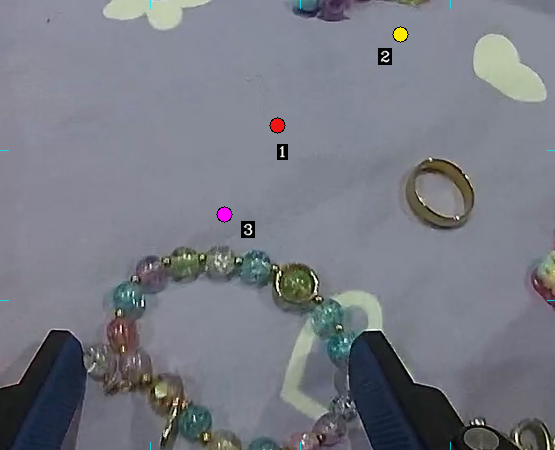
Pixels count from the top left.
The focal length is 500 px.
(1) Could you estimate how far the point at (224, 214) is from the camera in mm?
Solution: 139 millimeters.
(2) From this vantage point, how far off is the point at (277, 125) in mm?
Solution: 156 millimeters.
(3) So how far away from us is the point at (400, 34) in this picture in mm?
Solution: 185 millimeters.
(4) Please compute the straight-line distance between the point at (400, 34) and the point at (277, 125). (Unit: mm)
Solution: 71 millimeters.
